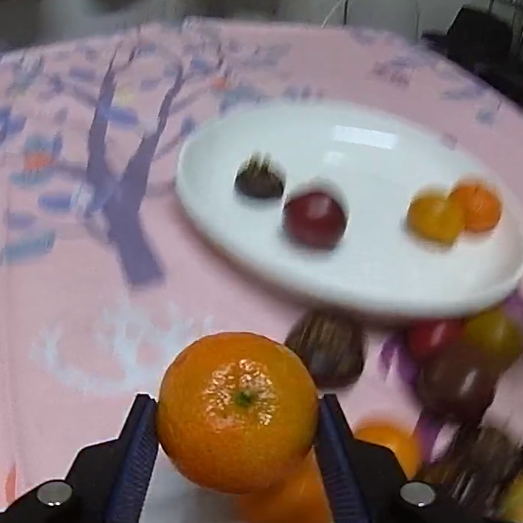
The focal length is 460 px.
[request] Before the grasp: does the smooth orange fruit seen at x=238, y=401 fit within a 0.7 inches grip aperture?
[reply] No.
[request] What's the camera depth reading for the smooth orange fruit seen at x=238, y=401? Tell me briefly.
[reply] About 4.1 inches.
